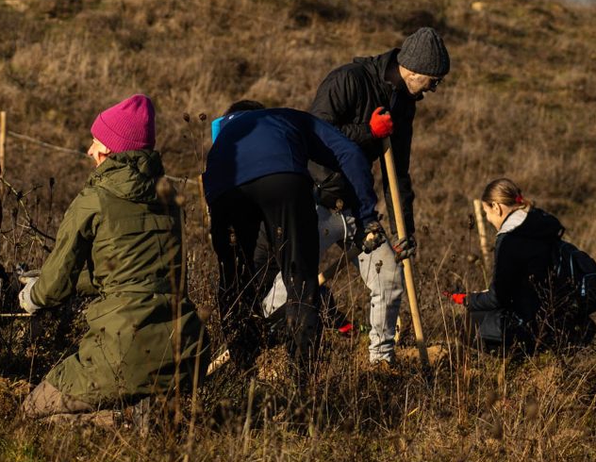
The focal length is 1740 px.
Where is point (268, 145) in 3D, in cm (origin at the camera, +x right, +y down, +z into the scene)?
(-14, -39, 804)

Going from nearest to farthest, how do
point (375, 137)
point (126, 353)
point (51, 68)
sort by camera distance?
point (126, 353) < point (375, 137) < point (51, 68)

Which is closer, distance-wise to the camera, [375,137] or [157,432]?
[157,432]

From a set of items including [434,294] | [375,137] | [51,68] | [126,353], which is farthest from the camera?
[51,68]

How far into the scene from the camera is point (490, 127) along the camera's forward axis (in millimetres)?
27822

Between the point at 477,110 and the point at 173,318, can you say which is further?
the point at 477,110

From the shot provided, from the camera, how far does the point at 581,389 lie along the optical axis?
28.9ft

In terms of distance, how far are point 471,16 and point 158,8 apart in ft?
37.8

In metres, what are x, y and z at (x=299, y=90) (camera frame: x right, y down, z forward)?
(0.02, -2.21, 27.43)

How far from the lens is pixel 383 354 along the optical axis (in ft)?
30.5

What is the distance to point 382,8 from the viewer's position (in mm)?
38081

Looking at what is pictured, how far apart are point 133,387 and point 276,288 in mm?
2518

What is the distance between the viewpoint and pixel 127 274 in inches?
252

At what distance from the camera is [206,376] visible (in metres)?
7.64

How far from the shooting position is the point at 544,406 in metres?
7.75

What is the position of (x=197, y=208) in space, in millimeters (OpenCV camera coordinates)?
(-1029, -227, 17871)

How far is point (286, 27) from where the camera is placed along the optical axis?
33803mm

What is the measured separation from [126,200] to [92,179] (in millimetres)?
185

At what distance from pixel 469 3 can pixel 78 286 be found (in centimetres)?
3772

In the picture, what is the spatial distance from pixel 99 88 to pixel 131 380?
18.8m

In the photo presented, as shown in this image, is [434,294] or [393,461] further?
[434,294]

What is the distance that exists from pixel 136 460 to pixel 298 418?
3.94 ft

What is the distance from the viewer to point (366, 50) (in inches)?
1314
